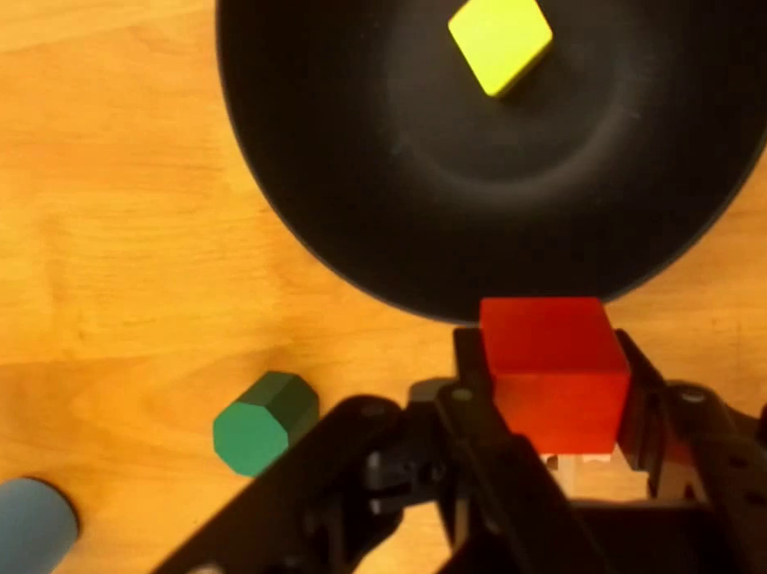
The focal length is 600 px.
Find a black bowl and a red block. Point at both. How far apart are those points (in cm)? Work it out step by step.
Black bowl: at (461, 195), depth ≈ 25.2 cm
Red block: at (559, 370), depth ≈ 13.9 cm
Gap in the image plane ≈ 6.2 cm
Depth gap = 25.2 - 13.9 = 11.3 cm
Total distance = √(gap in the image plane² + depth gap²) = √(6.2² + 11.3²) = 12.9 cm
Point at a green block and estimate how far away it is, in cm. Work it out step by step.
Location: (274, 412)
Opposite edges: (222, 459), (307, 384)
Size in pixels = √((307 - 222)² + (459 - 384)²) = 113 px
True size ≈ 5.1 cm
Distance = focal length × true size / size in pixels = 600 × 5.1 / 113 = 27.1 cm
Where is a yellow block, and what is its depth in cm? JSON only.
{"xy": [501, 29], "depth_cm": 20.4}
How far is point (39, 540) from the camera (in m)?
0.33
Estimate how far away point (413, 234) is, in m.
0.24
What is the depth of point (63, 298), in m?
0.31
